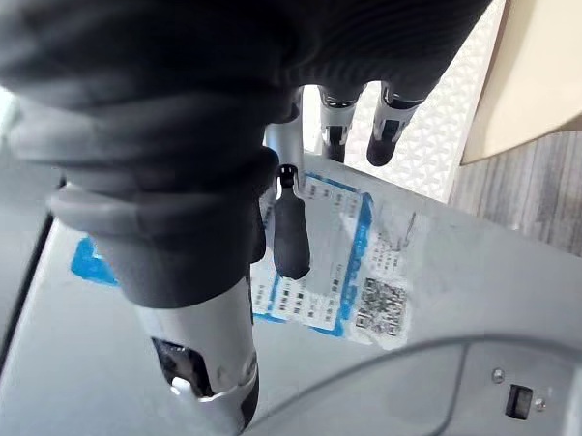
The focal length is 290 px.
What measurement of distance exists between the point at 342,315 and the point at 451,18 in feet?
0.428

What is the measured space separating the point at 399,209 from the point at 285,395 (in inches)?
4.64

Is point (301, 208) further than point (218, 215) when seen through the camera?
Yes

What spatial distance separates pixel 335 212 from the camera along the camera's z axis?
0.159m

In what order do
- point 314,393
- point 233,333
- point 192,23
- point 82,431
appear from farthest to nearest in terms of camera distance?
point 314,393 > point 82,431 > point 233,333 > point 192,23

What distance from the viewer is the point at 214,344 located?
0.067m

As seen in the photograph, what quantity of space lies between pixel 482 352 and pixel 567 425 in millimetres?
92

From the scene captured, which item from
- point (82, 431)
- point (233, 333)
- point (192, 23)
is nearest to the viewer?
point (192, 23)

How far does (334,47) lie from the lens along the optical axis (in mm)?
69

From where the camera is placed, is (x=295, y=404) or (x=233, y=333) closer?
(x=233, y=333)

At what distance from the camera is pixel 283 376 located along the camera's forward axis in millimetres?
142

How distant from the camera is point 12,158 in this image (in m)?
0.117

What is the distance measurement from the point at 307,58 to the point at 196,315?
0.199ft

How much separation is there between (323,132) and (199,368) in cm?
13.0

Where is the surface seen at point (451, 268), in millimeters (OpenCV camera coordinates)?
(97, 30, 175)

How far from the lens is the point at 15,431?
111 millimetres

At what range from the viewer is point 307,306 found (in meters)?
0.149

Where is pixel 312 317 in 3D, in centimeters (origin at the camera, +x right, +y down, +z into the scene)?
(1.1, 5.2, 14.9)

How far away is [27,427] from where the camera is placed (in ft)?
0.368

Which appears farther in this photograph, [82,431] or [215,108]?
[82,431]

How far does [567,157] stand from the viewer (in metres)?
0.608

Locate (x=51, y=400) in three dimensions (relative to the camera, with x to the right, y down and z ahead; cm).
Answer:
(-9.8, 7.5, 11.6)

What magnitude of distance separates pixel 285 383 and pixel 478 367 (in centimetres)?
12.0
